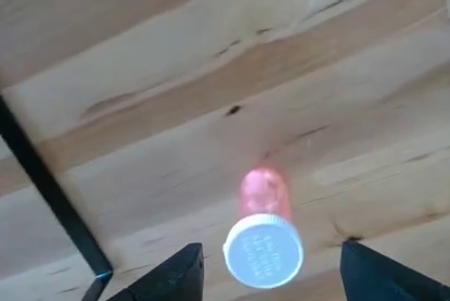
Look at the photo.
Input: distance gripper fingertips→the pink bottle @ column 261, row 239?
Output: 9 millimeters.
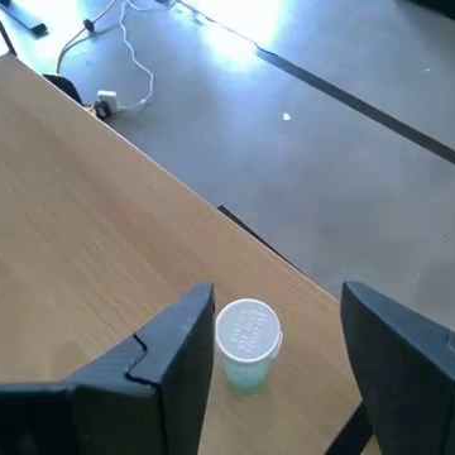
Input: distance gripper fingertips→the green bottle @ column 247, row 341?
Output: 55 millimeters.
